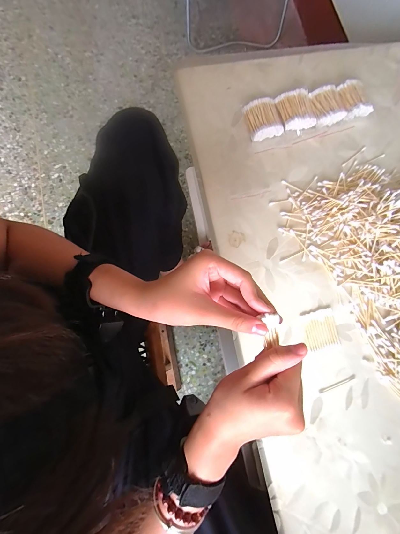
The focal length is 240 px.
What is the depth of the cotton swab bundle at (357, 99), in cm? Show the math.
Edges: (349, 79), (361, 117)
Physical size ≈ 8.0 cm
Size in pixels = √((361 − 349)² + (117 − 79)²) = 40 px
Depth = focal length × physical size ÷ size in pixels = 240 × 8.0 ÷ 40 = 48.0 cm
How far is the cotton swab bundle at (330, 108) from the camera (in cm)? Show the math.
Edges: (319, 87), (334, 124)
Physical size ≈ 7.9 cm
Size in pixels = √((334 − 319)² + (124 − 87)²) = 40 px
Depth = focal length × physical size ÷ size in pixels = 240 × 7.9 ÷ 40 = 47.4 cm
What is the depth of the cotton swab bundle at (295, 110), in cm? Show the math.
Edges: (288, 91), (300, 131)
Physical size ≈ 8.2 cm
Size in pixels = √((300 − 288)² + (131 − 91)²) = 42 px
Depth = focal length × physical size ÷ size in pixels = 240 × 8.2 ÷ 42 = 46.9 cm
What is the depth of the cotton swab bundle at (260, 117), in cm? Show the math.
Edges: (256, 99), (270, 138)
Physical size ≈ 8.1 cm
Size in pixels = √((270 − 256)² + (138 − 99)²) = 41 px
Depth = focal length × physical size ÷ size in pixels = 240 × 8.1 ÷ 41 = 47.4 cm
